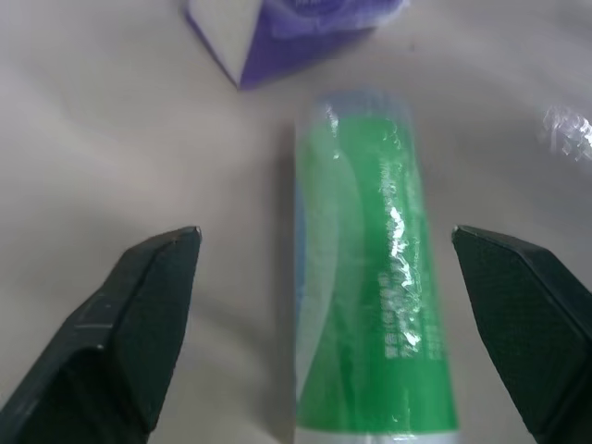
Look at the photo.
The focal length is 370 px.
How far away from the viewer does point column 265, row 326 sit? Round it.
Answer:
Close to 14 centimetres.
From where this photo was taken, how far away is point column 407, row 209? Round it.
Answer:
That's 13 centimetres.
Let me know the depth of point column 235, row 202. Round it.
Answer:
16 centimetres or so.
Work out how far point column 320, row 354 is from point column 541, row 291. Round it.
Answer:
Looks like 7 centimetres.
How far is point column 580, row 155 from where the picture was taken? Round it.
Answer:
The depth is 23 centimetres.
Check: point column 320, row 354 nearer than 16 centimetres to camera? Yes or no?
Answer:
yes
